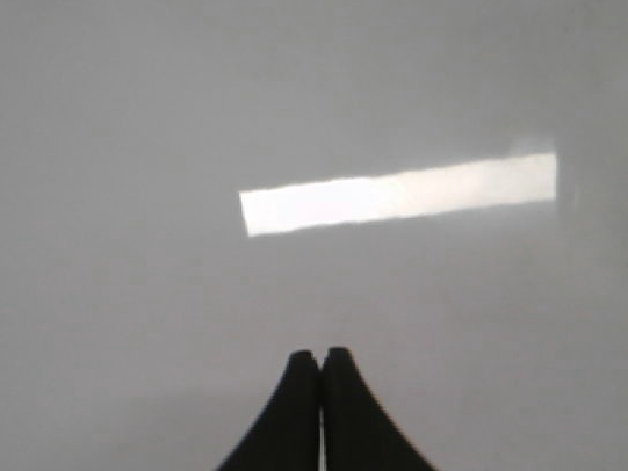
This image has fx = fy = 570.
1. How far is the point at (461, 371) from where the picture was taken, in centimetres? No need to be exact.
21 centimeters.
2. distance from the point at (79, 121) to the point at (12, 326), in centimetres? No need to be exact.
10 centimeters.
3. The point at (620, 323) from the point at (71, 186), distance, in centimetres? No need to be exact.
23 centimeters.
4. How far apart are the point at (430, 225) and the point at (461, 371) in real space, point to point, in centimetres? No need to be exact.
6 centimeters.
